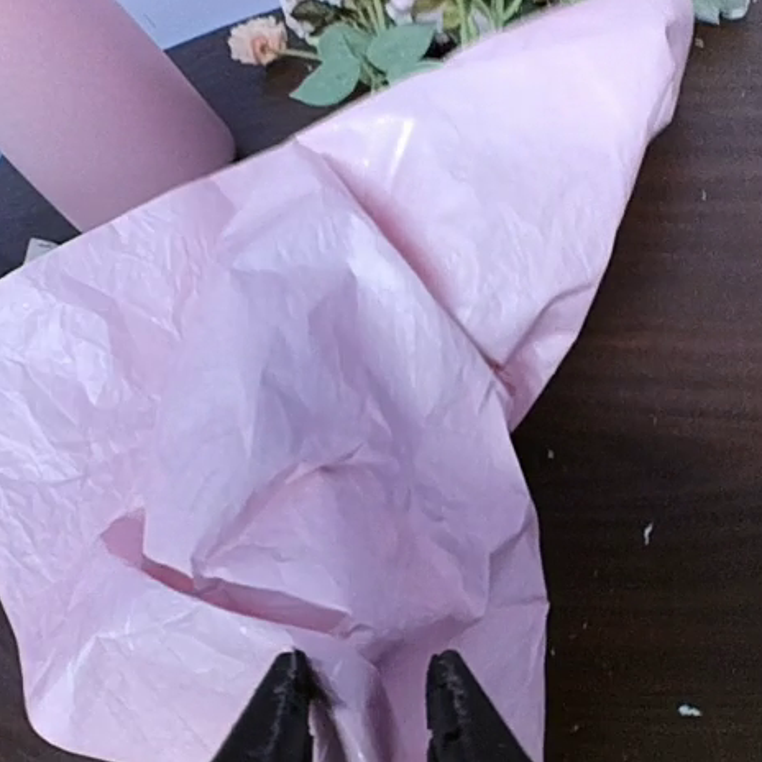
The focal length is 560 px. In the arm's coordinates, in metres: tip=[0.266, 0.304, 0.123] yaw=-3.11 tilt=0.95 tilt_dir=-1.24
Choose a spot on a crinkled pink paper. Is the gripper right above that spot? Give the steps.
Crinkled pink paper: at (222, 422)
Spot straight below the gripper: (368, 675)
Offset right in the image ≈ -0.036 m
Offset up in the image ≈ 0.056 m
Image right, in the arm's axes = (cos(yaw), sin(yaw)) = (cos(-3.11), sin(-3.11)) = (-1.000, -0.032)
Image up, in the arm's axes = (-sin(yaw), cos(yaw)) = (0.032, -1.000)
Move = offset right × image right + offset up × image up = -0.036 × (-1.000, -0.032) + 0.056 × (0.032, -1.000) = (0.038, -0.055) m
Target = tip + move = (0.266, 0.304) + (0.038, -0.055) = (0.304, 0.249) m
Distance to move = √(0.038² + (-0.055)²) = 0.067 m
Lined up (within 0.02 m)? 0.067 ≥ 0.02, so no
